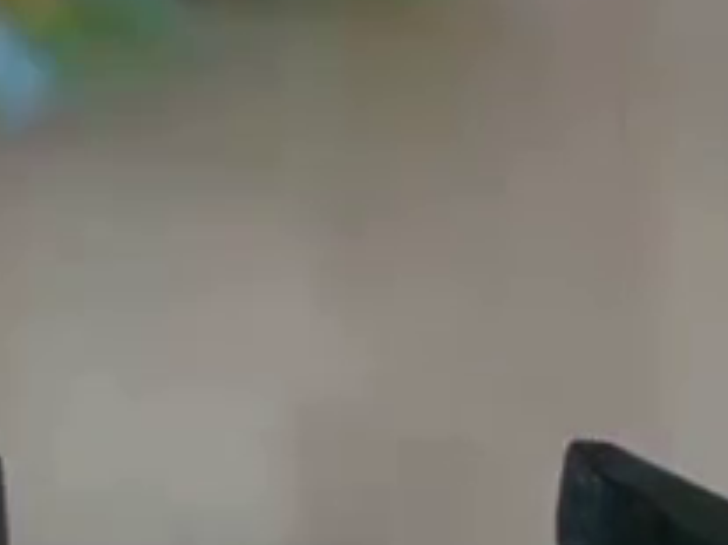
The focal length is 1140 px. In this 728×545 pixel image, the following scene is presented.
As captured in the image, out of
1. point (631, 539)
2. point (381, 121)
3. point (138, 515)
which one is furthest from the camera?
point (381, 121)

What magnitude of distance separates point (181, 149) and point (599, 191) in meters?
0.058

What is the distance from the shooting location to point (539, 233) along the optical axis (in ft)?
0.522

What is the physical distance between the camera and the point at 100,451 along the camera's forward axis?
0.427ft

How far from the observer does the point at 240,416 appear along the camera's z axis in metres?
0.137

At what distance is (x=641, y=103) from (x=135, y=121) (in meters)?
0.072

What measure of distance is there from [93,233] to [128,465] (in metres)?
0.029

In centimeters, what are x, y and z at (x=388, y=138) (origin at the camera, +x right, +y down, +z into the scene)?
(0.3, -1.8, 15.6)

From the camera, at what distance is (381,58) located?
0.160m

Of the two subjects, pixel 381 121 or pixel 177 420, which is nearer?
pixel 177 420

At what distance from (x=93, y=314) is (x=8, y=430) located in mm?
17

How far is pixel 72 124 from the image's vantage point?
0.142m

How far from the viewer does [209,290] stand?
0.463ft

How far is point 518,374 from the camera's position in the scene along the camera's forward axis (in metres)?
0.151

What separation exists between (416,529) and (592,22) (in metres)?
0.079

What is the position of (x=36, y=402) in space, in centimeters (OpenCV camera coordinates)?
(-3.8, 1.5, 12.9)

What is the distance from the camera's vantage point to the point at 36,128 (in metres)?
0.141

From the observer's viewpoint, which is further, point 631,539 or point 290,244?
point 290,244

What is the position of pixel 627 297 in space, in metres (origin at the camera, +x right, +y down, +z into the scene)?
(0.034, 0.003, 0.160)

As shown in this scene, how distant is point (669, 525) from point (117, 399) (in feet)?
0.216

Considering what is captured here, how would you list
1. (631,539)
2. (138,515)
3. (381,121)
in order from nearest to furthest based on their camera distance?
(631,539) < (138,515) < (381,121)

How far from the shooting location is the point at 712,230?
0.168 metres

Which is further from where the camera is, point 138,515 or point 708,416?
point 708,416
